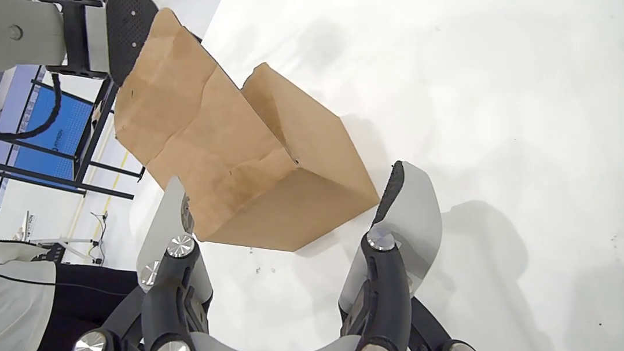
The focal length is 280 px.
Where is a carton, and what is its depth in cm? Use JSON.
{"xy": [255, 163], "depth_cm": 12.6}
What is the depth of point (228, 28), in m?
0.422
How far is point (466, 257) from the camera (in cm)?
13.2
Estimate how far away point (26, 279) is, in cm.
55.9
